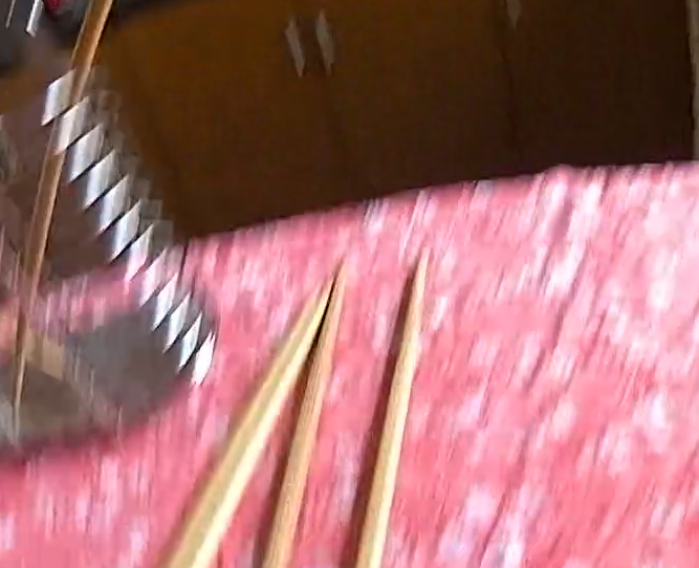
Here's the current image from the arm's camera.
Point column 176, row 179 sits 1447 mm from the camera.
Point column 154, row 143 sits 1391 mm from the camera.
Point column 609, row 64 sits 1275 mm from the camera.
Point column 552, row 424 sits 199 mm from the camera.
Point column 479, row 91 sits 1333 mm from the camera.
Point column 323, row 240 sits 337 mm from the camera.
